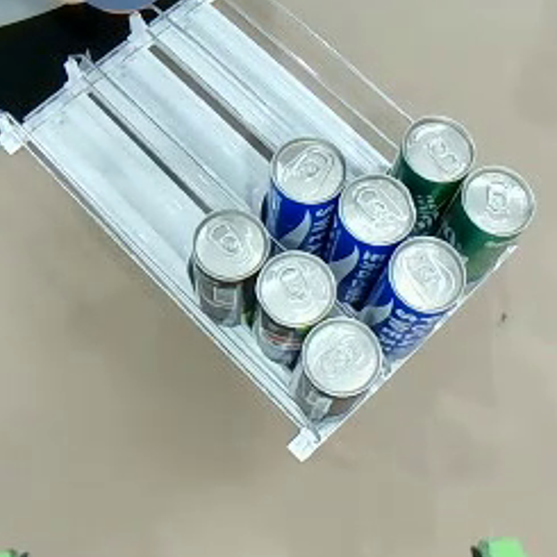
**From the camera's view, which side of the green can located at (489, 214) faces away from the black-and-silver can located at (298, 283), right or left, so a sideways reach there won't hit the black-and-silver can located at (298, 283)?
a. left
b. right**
b

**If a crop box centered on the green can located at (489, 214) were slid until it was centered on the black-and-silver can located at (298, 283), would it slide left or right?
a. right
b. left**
b

